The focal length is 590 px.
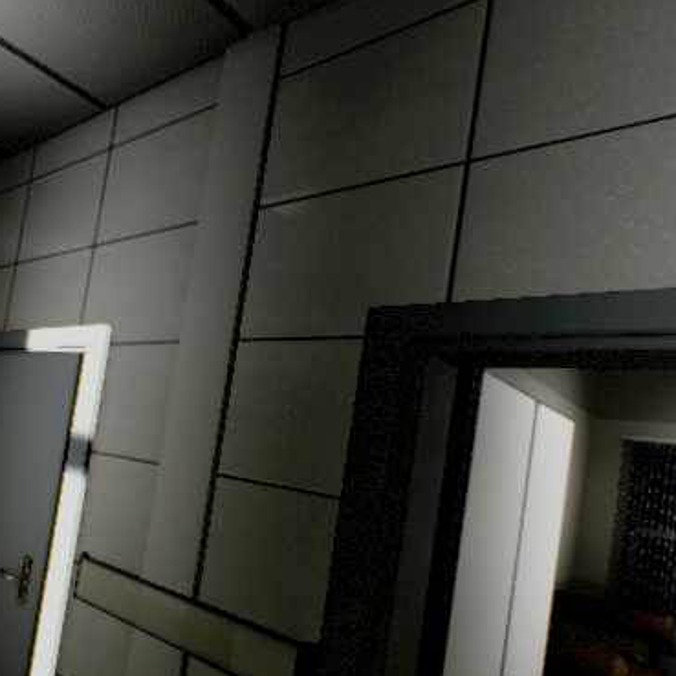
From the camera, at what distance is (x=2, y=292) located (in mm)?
3341

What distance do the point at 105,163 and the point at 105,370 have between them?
1070 mm

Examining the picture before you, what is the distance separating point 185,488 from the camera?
2.03 metres

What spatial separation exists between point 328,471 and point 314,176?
1.00 meters

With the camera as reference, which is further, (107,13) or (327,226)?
(107,13)

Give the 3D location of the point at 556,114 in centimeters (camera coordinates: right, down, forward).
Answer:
(54, -54, 165)

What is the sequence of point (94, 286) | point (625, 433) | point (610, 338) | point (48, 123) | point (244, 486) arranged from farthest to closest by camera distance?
point (625, 433) → point (48, 123) → point (94, 286) → point (244, 486) → point (610, 338)

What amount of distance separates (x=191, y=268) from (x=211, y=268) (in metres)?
0.12

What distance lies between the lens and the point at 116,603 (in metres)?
2.07

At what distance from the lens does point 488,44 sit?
1.83 m

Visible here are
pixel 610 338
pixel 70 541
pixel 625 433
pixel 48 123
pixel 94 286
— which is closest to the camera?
pixel 610 338

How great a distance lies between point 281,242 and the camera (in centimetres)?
211

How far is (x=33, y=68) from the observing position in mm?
2764

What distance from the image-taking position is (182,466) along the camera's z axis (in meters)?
2.07

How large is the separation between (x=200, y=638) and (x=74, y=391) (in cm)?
135

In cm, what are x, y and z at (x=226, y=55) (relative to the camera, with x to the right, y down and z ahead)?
(-46, -109, 251)

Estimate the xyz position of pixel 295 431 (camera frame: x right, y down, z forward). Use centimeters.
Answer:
(-14, 31, 185)

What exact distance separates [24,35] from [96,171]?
61 centimetres

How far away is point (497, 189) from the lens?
66.4 inches

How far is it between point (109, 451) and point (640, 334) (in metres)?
2.00

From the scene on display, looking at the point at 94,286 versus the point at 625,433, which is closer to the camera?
the point at 94,286

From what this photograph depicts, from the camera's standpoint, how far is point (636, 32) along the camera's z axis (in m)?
1.60

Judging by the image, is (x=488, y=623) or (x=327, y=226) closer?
(x=327, y=226)
